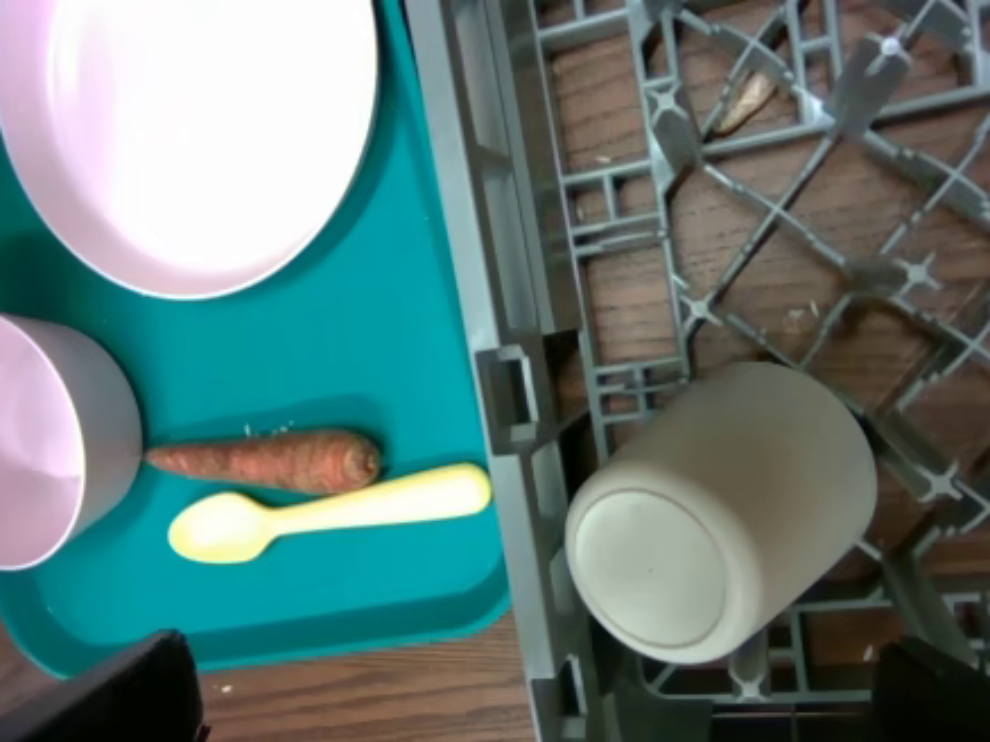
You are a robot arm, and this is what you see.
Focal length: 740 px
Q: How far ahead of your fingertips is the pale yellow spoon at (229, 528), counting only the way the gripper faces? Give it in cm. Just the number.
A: 20.9
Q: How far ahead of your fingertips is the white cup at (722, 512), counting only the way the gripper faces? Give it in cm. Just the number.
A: 7.4
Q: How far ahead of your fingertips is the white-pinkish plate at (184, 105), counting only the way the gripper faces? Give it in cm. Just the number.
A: 27.1
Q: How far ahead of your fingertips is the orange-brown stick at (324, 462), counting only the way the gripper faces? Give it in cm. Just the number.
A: 19.4
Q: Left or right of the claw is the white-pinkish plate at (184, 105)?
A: left
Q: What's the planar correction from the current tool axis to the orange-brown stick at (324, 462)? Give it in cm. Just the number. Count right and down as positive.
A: -8.7, 7.7
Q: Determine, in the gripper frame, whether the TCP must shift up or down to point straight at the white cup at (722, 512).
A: down
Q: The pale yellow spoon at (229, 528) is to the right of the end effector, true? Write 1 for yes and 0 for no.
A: 0
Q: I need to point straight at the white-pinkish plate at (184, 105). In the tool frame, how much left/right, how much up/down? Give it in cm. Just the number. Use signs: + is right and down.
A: -15.4, -5.8
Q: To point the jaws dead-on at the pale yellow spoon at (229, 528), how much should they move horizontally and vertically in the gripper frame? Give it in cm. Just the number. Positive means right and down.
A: -14.0, 12.0
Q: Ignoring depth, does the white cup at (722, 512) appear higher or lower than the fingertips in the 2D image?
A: higher
